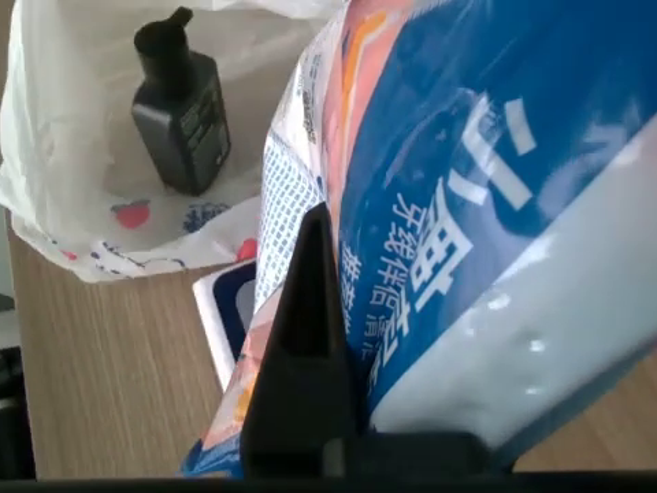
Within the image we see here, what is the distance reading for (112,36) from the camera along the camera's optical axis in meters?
0.36

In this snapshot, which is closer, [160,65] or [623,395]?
[160,65]

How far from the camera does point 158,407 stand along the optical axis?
0.983 feet

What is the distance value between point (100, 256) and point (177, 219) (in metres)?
0.09

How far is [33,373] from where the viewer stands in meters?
0.30

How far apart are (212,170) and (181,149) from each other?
0.178 feet

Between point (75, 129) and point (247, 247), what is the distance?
18.3 cm

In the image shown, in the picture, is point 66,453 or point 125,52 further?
point 125,52

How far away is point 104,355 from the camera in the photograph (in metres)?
0.31

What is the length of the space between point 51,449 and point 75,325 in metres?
0.08

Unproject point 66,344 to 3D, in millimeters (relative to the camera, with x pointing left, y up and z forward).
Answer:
(187, -70, 312)

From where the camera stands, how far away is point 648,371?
342 millimetres

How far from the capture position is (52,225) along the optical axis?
26.3cm

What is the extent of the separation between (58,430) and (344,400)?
0.30 meters

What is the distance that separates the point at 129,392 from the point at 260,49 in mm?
293

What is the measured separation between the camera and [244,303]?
27.5 cm

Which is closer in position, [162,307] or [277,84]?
[162,307]

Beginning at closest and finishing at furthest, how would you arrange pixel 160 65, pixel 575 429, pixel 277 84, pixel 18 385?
pixel 160 65, pixel 575 429, pixel 277 84, pixel 18 385

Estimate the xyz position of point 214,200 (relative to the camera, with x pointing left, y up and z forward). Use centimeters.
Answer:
(9.3, 3.8, 36.4)

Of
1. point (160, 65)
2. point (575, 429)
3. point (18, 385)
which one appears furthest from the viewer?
point (18, 385)

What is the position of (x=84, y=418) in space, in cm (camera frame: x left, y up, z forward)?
(16.4, -11.5, 29.3)

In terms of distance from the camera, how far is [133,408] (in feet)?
0.98

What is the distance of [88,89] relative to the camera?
34.7 centimetres
